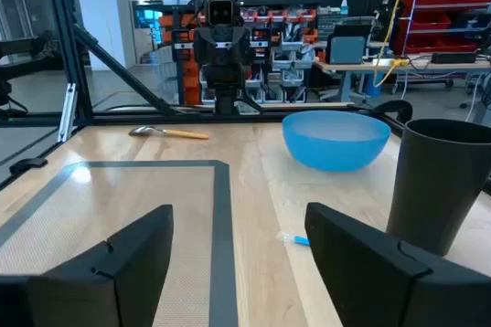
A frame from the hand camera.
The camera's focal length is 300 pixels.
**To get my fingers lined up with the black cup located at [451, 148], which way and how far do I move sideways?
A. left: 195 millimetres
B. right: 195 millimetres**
B. right: 195 millimetres

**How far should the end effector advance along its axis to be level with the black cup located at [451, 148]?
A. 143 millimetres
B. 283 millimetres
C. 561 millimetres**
A. 143 millimetres

